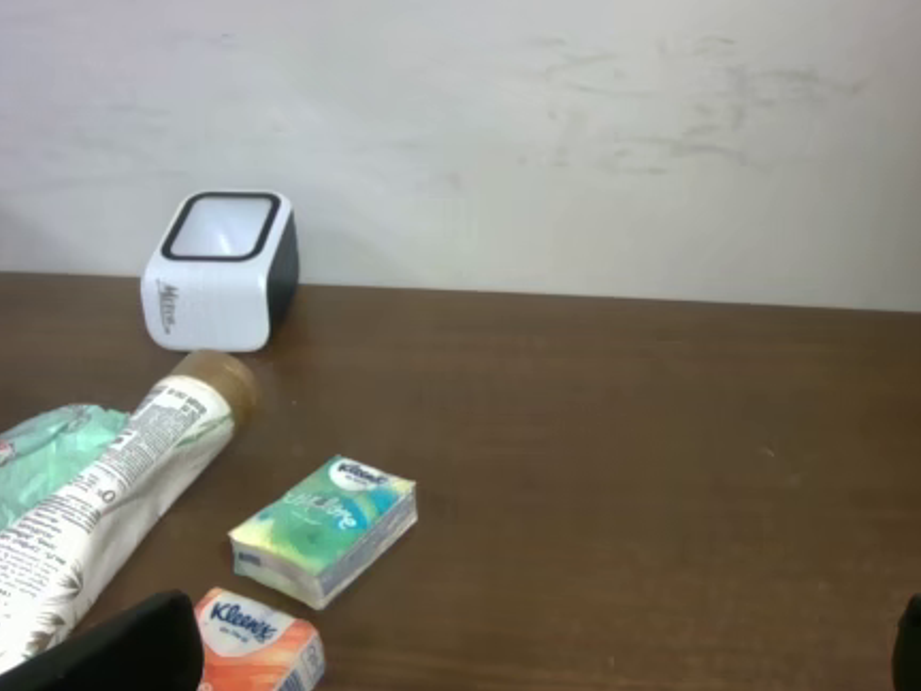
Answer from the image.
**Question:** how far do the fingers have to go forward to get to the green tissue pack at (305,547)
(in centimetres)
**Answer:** About 17.3 cm.

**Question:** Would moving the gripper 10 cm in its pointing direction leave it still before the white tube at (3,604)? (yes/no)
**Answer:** Yes.

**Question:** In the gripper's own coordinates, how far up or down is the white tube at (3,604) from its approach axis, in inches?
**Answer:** Down: 4.7 in.

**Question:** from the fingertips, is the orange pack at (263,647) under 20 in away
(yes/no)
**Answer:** Yes.

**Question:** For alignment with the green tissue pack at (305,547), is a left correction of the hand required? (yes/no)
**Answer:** Yes.

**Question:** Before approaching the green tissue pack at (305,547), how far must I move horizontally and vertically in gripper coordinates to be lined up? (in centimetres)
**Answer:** Left: 10.4 cm, down: 12.3 cm.

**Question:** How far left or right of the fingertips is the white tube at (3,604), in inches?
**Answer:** Left: 8.2 in.

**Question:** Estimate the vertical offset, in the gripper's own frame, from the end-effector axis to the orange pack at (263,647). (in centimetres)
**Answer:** Down: 13.2 cm.

